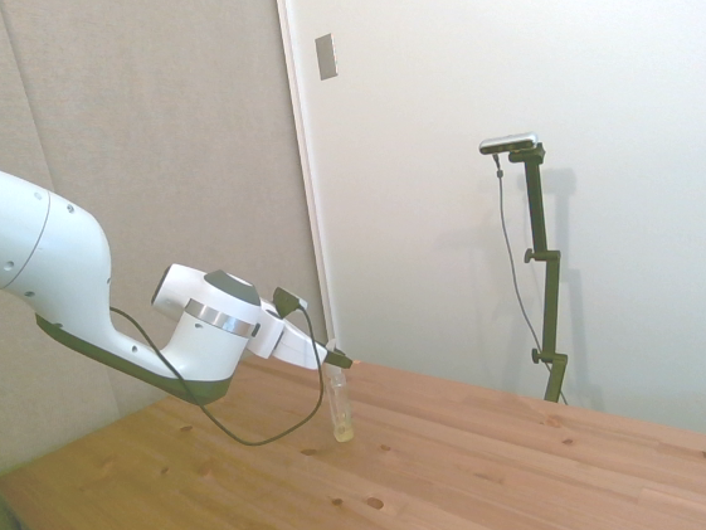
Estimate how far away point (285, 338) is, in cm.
74.8
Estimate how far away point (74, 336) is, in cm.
53.4
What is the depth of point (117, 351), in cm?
57.1
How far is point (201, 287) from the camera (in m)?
0.664
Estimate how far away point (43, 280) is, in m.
0.483
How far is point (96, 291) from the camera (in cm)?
52.3
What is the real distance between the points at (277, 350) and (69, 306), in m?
0.305
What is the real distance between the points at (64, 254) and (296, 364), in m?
0.362
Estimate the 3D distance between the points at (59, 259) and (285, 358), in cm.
34.7
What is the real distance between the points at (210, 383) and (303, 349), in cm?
15.3
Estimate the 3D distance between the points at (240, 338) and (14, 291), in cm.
26.7
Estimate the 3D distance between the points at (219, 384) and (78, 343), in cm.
18.7
